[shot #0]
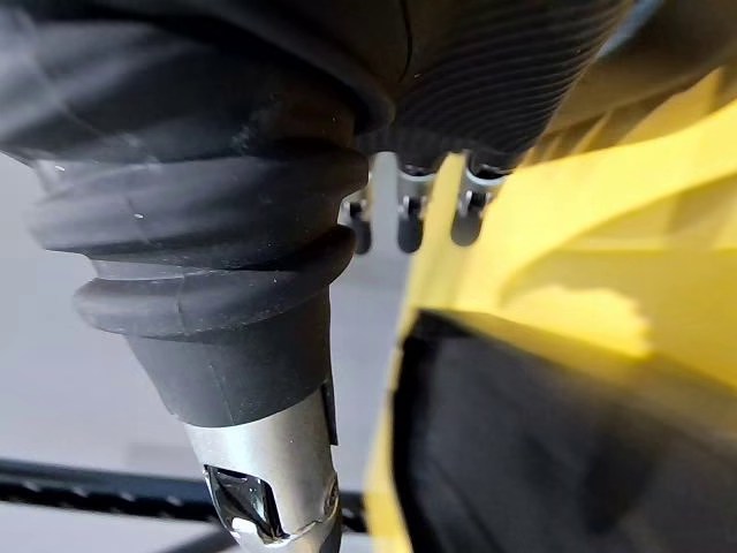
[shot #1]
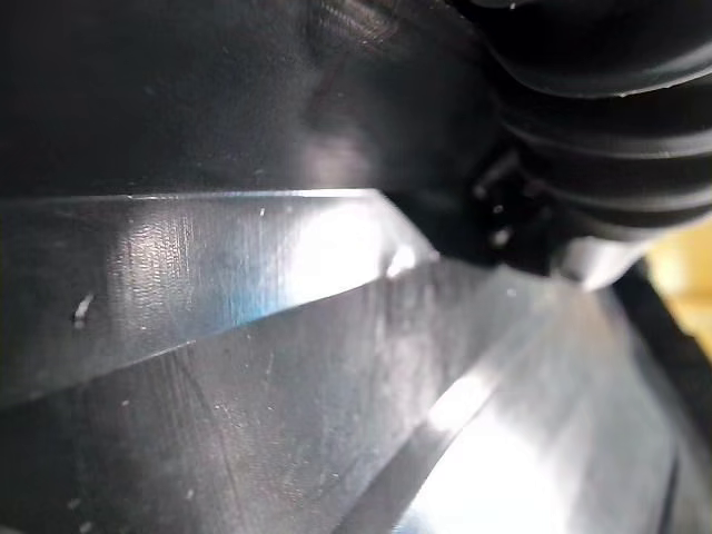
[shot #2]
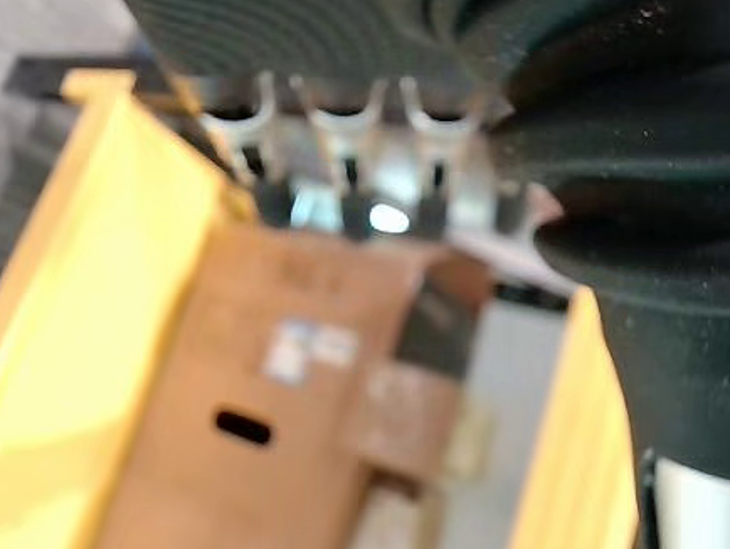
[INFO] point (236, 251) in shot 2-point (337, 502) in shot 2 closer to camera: point (337, 502) in shot 2
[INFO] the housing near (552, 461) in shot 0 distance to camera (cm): 10
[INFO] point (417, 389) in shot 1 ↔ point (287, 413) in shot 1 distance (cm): 5
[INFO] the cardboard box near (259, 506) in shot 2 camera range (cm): 46
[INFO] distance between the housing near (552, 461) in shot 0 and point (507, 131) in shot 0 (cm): 9
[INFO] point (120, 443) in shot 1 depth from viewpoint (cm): 7
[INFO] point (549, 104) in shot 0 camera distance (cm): 9
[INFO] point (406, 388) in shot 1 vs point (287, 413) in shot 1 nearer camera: point (287, 413) in shot 1
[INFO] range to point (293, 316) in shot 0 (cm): 7
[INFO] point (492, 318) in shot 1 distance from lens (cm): 16
